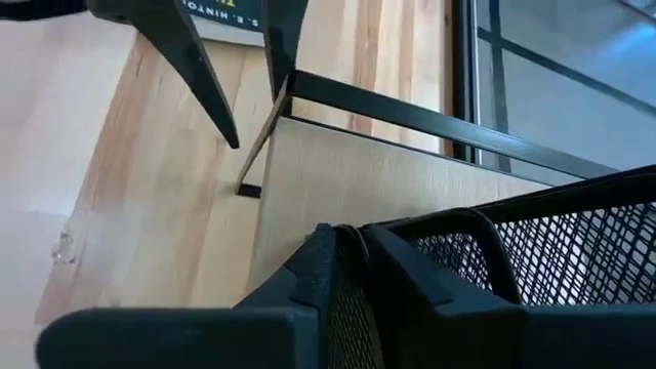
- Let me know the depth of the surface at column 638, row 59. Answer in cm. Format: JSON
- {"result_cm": 206.8}
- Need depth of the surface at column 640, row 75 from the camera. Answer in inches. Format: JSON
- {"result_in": 79.9}
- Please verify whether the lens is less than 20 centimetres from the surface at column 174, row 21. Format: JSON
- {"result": true}
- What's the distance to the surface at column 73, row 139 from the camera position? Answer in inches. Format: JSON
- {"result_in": 9.7}
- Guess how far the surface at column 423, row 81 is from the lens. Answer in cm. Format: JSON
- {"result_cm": 38.2}
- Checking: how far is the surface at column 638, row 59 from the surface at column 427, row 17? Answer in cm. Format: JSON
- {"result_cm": 252.6}
